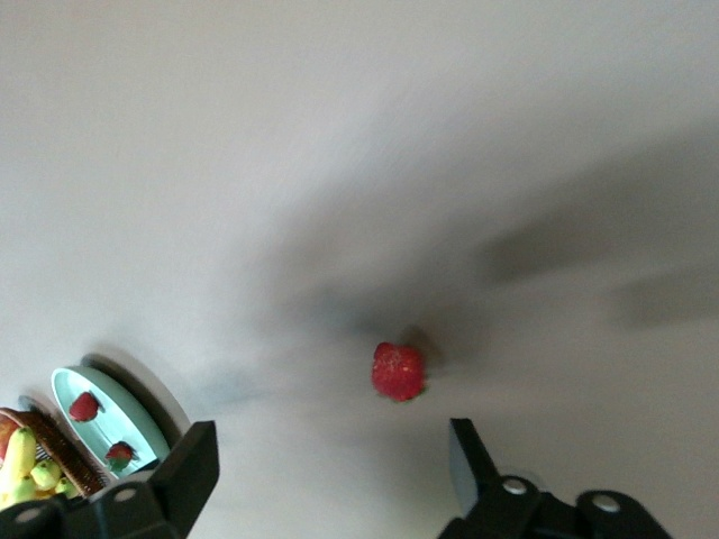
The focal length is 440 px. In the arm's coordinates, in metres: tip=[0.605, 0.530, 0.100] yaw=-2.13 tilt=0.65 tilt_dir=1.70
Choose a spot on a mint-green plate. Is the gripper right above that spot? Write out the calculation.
Mint-green plate: pixel (120, 403)
Spot straight below the gripper: (430, 304)
Error right in the picture ~ -0.335 m
Error up in the picture ~ -0.224 m
Picture right, in the arm's axes = (cos(yaw), sin(yaw)) = (cos(-2.13), sin(-2.13)) = (-0.531, -0.848)
Picture up, in the arm's axes = (-sin(yaw), cos(yaw)) = (0.848, -0.531)
Move = error right * picture right + error up * picture up = -0.335 * (-0.531, -0.848) + (-0.224) * (0.848, -0.531) = (-0.012, 0.403) m
Goal = tip + move = (0.605, 0.530) + (-0.012, 0.403) = (0.593, 0.933) m
Distance to move = sqrt((-0.012)**2 + 0.403**2) = 0.403 m
Lined up (within 0.02 m)? 0.403 >= 0.02, so no
